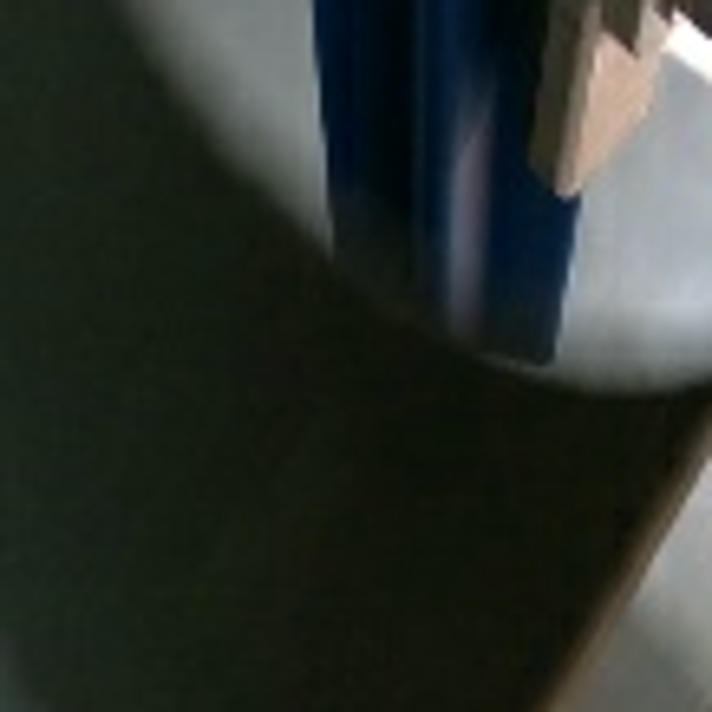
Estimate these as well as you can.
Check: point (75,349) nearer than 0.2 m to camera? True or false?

true

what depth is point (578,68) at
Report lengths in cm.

10.9 cm

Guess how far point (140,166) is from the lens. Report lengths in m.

0.126 m

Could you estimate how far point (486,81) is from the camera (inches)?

4.9 in

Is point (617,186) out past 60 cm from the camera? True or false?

false

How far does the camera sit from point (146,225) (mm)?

125 mm

